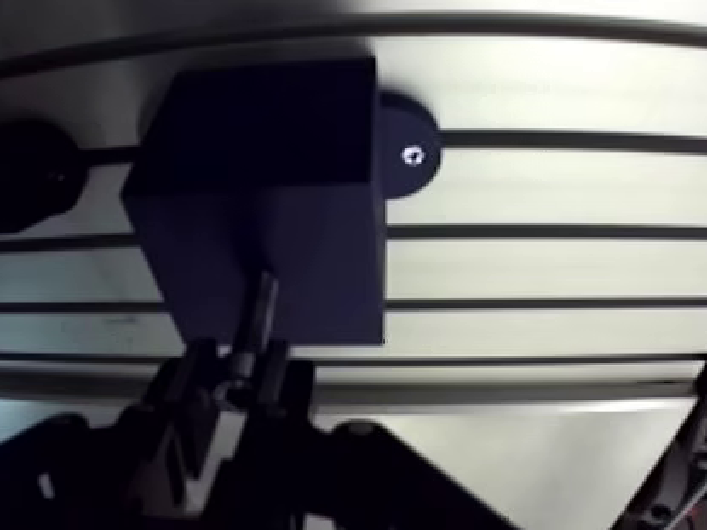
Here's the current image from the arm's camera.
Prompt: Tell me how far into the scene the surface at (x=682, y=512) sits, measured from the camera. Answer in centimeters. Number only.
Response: 43.2

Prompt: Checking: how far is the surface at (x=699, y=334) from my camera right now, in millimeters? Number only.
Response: 326

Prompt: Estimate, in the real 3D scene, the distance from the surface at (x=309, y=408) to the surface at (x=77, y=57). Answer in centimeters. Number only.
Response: 17.4

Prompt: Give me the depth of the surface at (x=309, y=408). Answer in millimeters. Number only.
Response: 148

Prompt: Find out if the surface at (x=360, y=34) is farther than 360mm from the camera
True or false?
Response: False.

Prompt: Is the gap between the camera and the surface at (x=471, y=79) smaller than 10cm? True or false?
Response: False.

